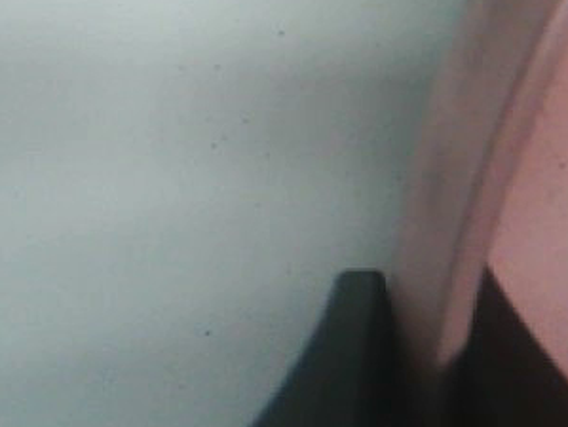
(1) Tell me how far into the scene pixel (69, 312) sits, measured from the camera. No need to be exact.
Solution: 0.21 m
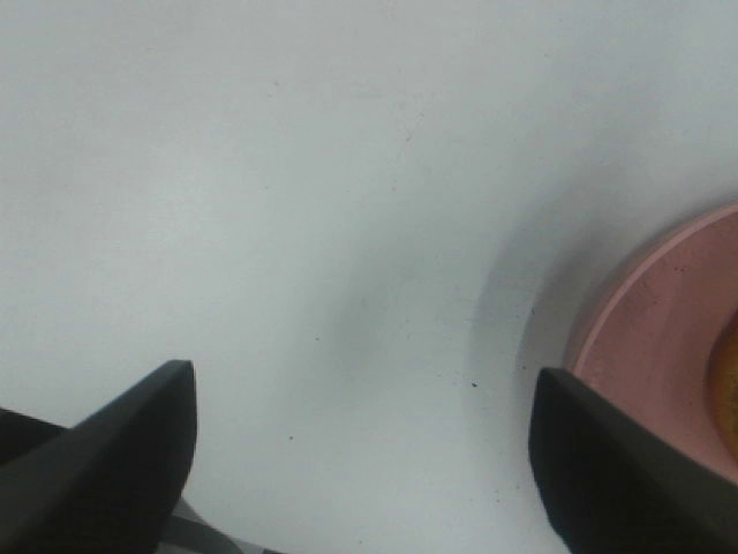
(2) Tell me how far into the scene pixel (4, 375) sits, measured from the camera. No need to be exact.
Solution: 0.24 m
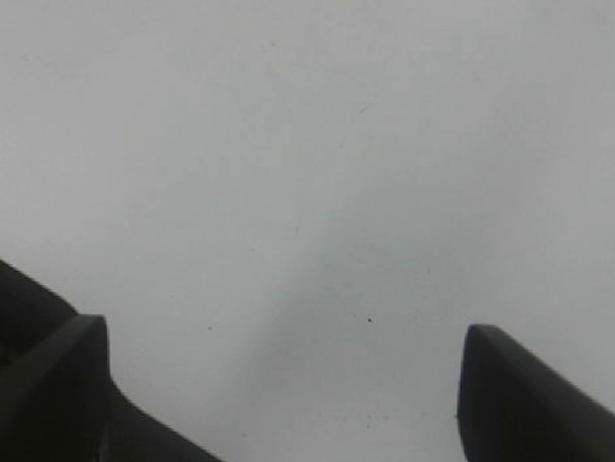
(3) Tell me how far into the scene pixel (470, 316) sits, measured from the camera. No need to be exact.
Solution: 0.36 m
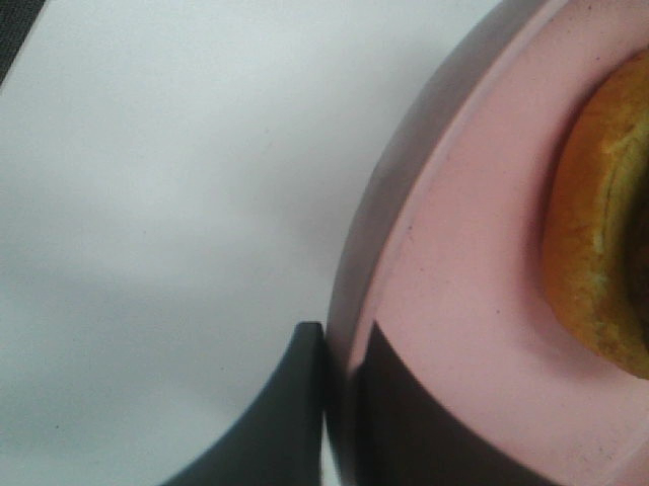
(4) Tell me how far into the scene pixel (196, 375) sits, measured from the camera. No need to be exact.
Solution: 0.23 m
